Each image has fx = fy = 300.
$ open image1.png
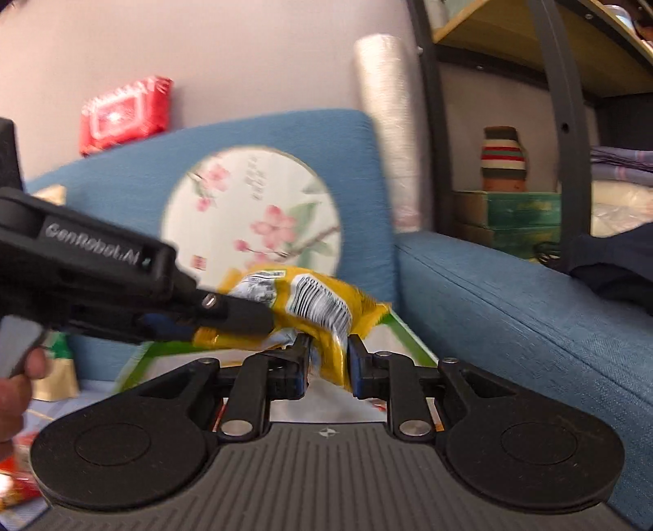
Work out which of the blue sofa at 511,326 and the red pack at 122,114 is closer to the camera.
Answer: That's the blue sofa.
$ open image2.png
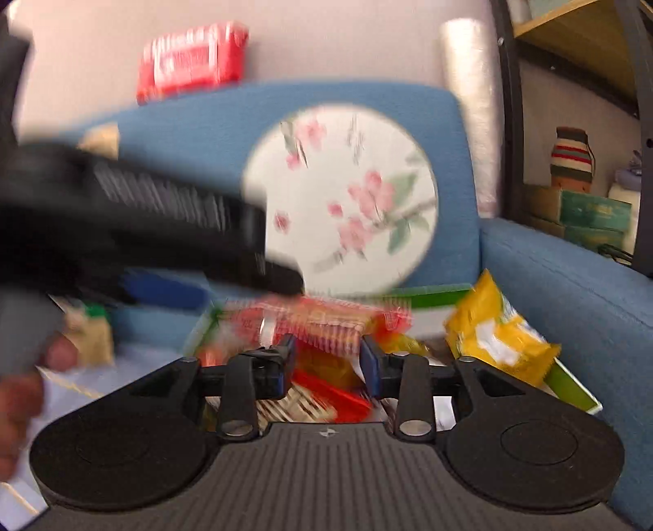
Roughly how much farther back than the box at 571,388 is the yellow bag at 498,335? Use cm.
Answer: The gap is 5.5 cm.
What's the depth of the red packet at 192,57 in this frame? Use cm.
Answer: 31.3 cm from the camera.
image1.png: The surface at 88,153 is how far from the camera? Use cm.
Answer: The surface at 88,153 sits about 33.9 cm away.
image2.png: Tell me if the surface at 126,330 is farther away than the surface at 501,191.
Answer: no
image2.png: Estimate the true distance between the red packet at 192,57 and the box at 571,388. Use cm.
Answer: Straight line: 53.5 cm.
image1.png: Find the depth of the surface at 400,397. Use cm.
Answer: Depth: 7.0 cm.
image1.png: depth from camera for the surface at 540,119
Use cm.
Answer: Its depth is about 46.1 cm.
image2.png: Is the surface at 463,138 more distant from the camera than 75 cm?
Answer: no
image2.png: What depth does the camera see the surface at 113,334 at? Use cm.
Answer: I'd estimate 31.4 cm.
